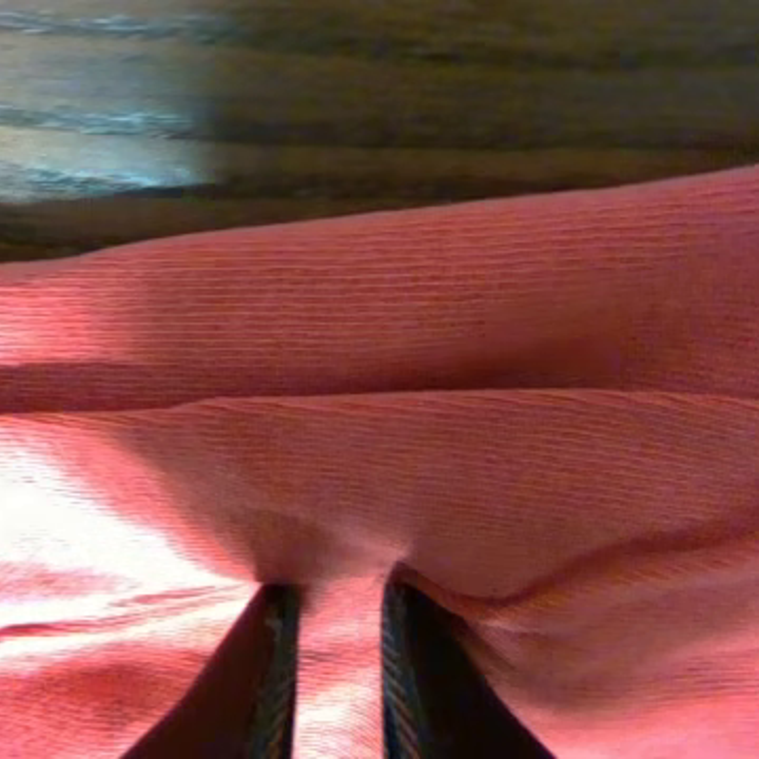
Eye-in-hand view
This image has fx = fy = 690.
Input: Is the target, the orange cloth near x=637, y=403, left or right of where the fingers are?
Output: right
